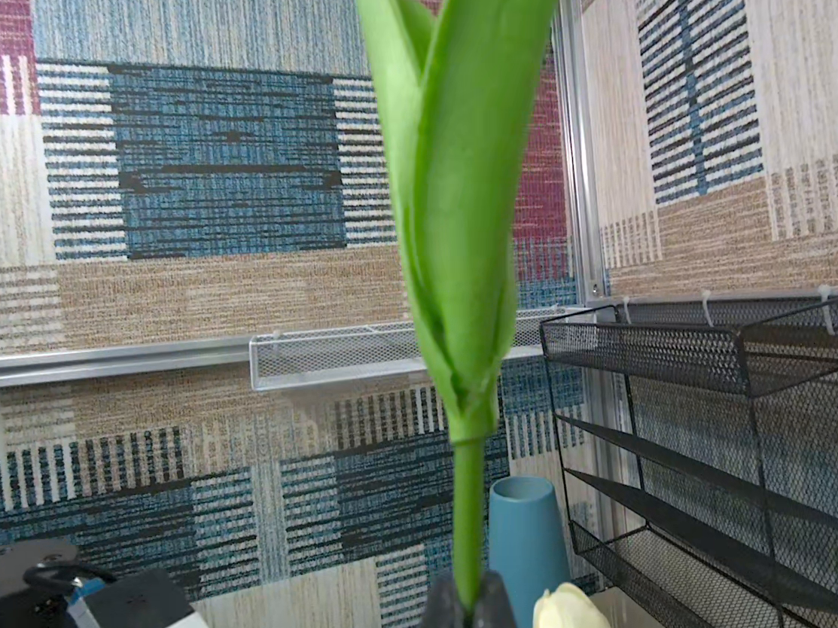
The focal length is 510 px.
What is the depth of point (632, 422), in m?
0.734
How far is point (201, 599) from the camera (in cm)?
63.5
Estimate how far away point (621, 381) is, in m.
0.745
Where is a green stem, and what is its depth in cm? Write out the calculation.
Position in the image: (470, 449)
Opposite edges: (466, 608), (469, 440)
Size in the image = √((469 - 466)² + (608 - 440)²) = 168 px
Actual size ≈ 2.7 cm
Depth = focal length × actual size / size in the image = 510 × 2.7 / 168 = 8.2 cm
